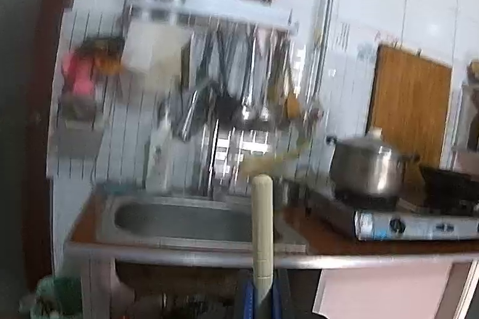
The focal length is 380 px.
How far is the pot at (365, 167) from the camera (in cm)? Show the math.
Actual size ~ 28.1 cm
Opposite edges: (329, 168), (417, 159)
Apparent size = sqrt((417 - 329)**2 + (168 - 159)**2) = 88 px
Distance from the camera = focal length * actual size / apparent size = 380 * 28.1 / 88 = 121.3 cm
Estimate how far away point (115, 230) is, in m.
0.86
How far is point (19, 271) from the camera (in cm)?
125.9
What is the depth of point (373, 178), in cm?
110.5
